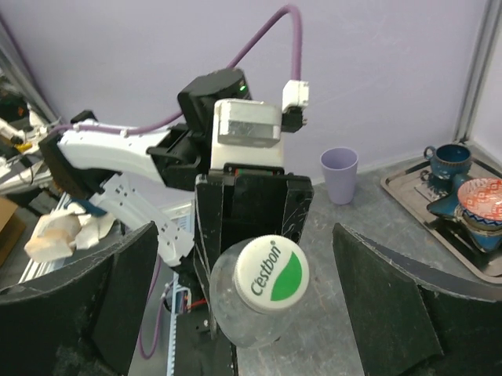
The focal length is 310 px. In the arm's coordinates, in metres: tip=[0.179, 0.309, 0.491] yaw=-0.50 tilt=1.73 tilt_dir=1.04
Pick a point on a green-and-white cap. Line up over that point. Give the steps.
Green-and-white cap: pixel (271, 273)
Where the gripper would land: below the picture
Offset right in the picture ≈ 0.011 m
Offset up in the picture ≈ -0.026 m, after correcting for the viewing angle (in raw pixels, the point is above the landing spot)
Picture right, in the arm's axes = (cos(yaw), sin(yaw)) = (cos(-0.50), sin(-0.50)) = (0.878, -0.479)
Picture up, in the arm's axes = (-sin(yaw), cos(yaw)) = (0.479, 0.878)
Move = offset right · picture right + offset up · picture up = 0.011 · (0.878, -0.479) + (-0.026) · (0.479, 0.878) = (-0.003, -0.028) m
New position = tip + move = (0.179, 0.309) + (-0.003, -0.028) = (0.176, 0.281) m
Distance to move = √((-0.003)² + (-0.028)²) = 0.028 m
Lined up to begin with (within 0.02 m)? 0.028 ≥ 0.02, so no
